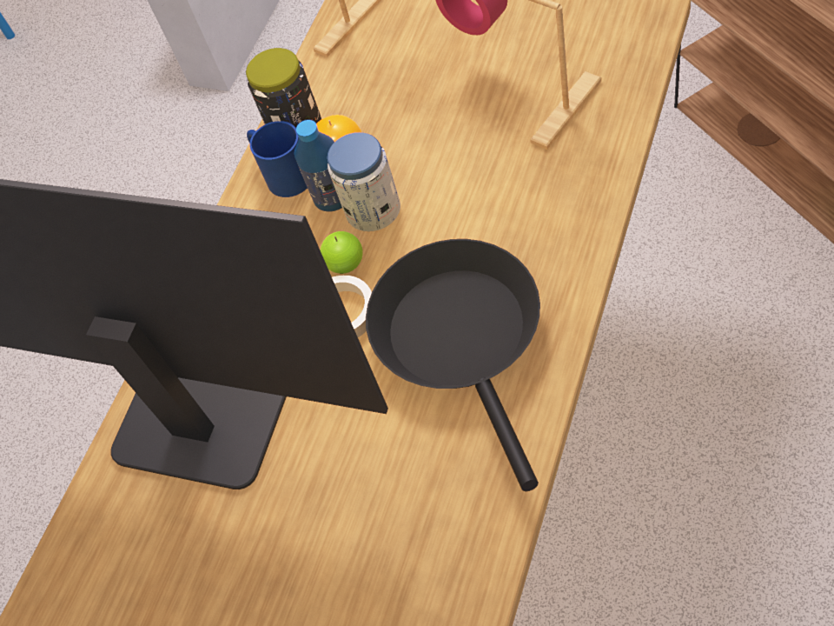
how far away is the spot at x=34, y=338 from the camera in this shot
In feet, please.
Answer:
4.3
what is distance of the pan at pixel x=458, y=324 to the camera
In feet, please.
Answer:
4.7
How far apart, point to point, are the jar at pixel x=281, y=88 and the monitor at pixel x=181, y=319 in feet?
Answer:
1.8
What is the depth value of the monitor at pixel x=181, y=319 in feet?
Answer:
3.8
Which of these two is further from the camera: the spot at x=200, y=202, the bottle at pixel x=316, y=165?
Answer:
spot at x=200, y=202
